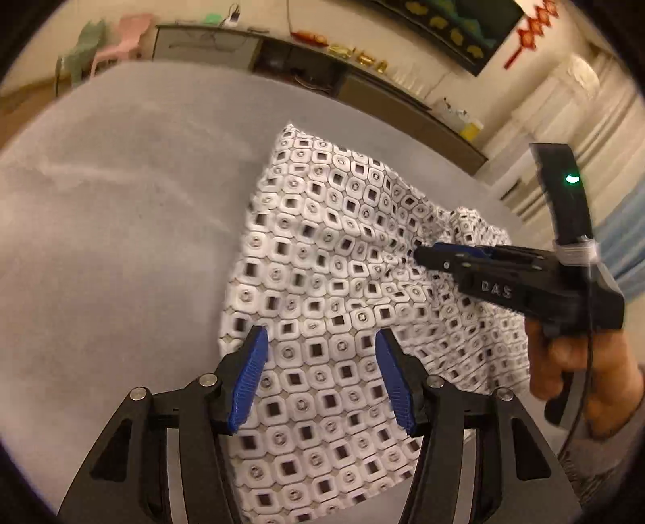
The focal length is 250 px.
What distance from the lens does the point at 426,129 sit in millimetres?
1451

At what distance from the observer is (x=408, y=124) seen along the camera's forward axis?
4.711 ft
